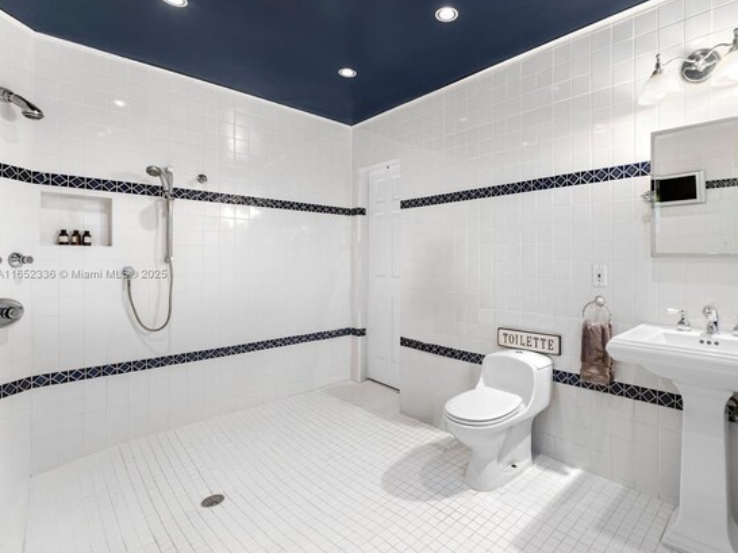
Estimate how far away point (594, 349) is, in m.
2.158
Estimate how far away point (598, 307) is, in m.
2.197
